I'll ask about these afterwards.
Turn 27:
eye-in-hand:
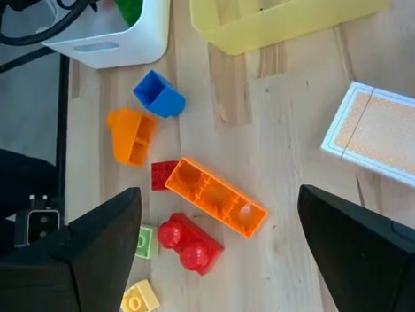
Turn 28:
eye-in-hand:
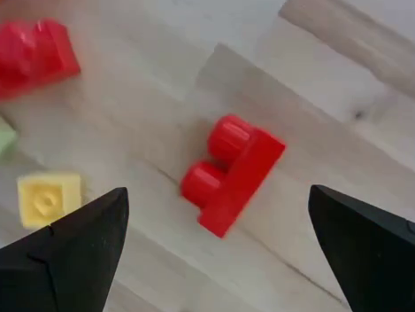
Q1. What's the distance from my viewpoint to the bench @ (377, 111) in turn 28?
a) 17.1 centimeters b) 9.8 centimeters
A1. a)

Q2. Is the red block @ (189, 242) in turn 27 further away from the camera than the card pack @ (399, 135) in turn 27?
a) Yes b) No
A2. a)

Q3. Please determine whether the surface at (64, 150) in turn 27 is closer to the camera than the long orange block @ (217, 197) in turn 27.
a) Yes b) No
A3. b)

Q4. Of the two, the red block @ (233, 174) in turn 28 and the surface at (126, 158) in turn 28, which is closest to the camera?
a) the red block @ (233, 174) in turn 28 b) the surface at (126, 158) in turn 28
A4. a)

